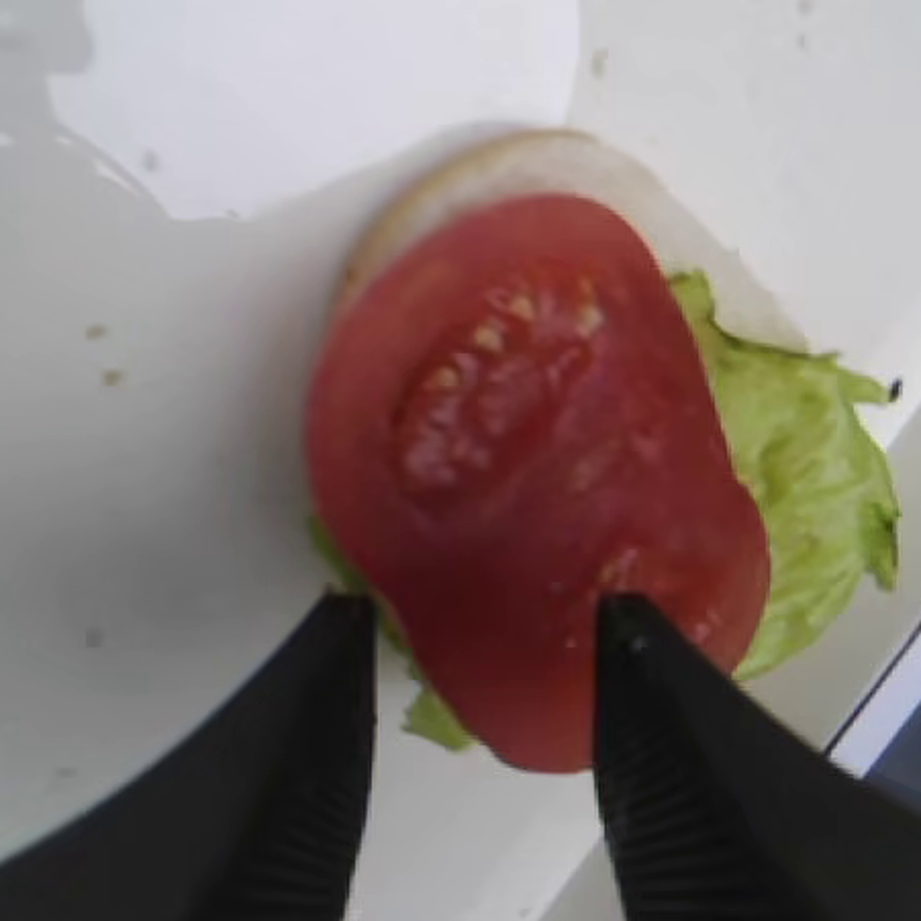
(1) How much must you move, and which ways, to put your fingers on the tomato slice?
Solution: 0.4 centimeters right, 2.2 centimeters up, 1.5 centimeters forward
